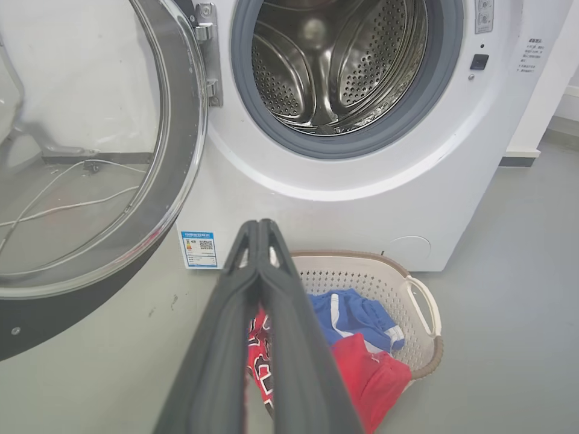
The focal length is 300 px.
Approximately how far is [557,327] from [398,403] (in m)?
0.42

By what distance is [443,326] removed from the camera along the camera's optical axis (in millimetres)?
641

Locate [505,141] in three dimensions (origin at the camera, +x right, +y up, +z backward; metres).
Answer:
(0.375, 0.131, -0.518)

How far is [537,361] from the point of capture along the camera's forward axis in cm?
58.8

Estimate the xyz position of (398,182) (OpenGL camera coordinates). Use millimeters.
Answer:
(205, 65, -565)

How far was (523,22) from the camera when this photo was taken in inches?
15.96

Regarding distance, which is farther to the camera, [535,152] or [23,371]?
[535,152]

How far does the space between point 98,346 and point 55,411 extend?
12.4cm

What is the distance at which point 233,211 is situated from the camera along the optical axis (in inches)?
23.14

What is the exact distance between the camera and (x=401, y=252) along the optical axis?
0.68 metres

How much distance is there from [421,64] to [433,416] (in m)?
0.58

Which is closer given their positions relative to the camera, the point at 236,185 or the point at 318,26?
the point at 236,185

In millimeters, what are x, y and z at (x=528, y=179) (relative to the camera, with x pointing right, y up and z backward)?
(924, 147, -1162)

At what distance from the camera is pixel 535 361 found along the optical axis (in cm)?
58.8

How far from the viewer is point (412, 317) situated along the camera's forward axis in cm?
52.3

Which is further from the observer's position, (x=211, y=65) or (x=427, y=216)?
(x=427, y=216)

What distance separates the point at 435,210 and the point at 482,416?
14.50 inches

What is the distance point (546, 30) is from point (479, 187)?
26.6 centimetres

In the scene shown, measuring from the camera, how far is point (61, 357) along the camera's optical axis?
0.54 metres

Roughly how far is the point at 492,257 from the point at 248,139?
73.2 centimetres

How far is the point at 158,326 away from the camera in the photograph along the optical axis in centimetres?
60.8

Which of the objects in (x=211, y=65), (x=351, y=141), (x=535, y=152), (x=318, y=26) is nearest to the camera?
(x=211, y=65)

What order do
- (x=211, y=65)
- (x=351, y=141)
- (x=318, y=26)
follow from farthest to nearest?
(x=318, y=26), (x=351, y=141), (x=211, y=65)
